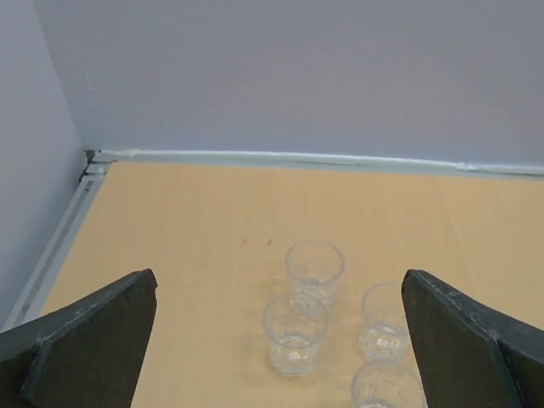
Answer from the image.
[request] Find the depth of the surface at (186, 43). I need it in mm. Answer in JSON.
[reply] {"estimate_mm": 622}
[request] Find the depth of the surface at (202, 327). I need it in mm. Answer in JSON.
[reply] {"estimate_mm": 493}
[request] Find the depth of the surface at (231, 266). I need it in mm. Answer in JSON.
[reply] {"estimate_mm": 557}
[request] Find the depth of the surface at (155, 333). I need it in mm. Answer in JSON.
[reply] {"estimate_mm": 488}
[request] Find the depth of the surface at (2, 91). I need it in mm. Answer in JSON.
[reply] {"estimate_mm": 538}
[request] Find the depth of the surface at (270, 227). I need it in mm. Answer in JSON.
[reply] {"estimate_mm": 608}
